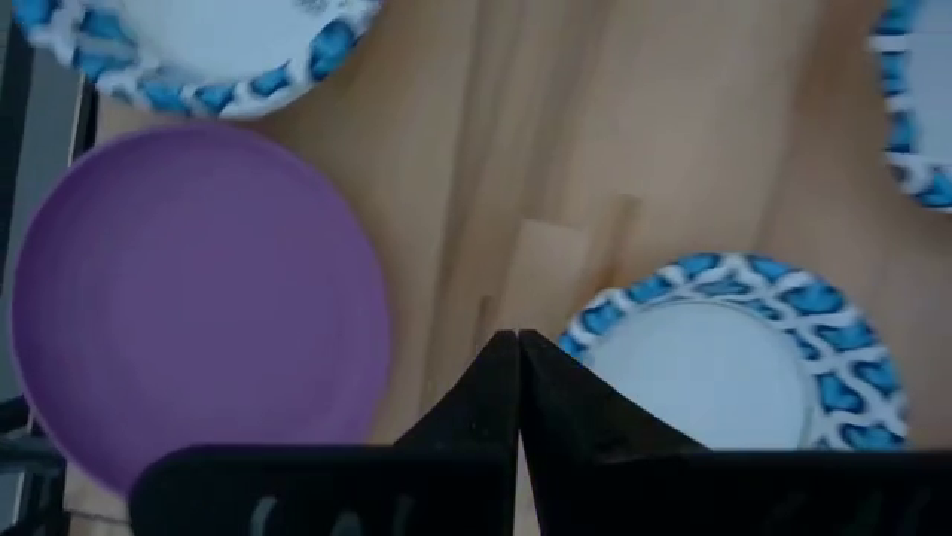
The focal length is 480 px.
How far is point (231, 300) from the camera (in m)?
0.247
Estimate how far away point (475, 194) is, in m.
0.287
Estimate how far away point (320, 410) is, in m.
0.246
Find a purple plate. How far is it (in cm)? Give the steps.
Pixel: (201, 291)
Endpoints: (13, 339), (375, 259)
Span in the image = √((375 - 13)² + (339 - 259)²) = 371 px
True span ≈ 18.0 cm
Distance from the camera = focal length × true span / span in the image = 480 × 18.0 / 371 = 23.3 cm
